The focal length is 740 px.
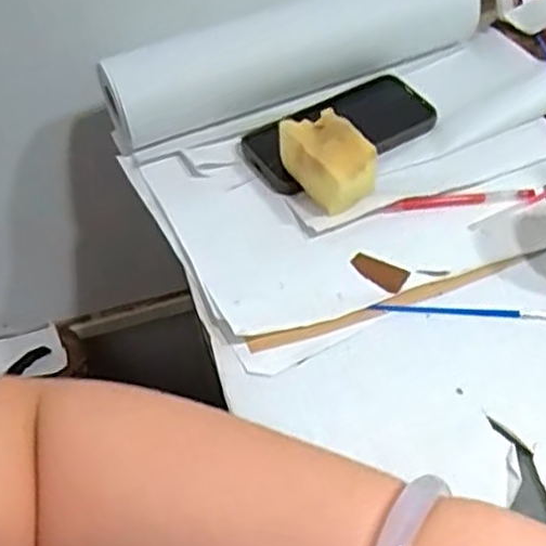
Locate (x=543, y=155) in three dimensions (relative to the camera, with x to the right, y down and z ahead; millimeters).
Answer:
(223, -94, 633)

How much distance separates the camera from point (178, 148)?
0.69 m

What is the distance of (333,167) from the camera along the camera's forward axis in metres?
0.57

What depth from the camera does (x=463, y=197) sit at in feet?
2.01

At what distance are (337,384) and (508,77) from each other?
1.115ft

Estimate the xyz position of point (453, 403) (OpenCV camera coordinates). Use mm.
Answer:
(121, 90, 496)

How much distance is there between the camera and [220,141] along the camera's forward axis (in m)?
0.69

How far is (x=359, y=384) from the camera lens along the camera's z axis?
50.7cm

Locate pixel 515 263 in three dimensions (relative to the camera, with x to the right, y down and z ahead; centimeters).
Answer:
(18.3, -0.4, 57.1)

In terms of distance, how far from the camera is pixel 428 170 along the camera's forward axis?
0.64 m

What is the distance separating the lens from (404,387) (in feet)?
1.65

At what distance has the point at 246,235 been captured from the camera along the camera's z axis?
23.61 inches

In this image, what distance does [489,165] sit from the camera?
63.4 centimetres
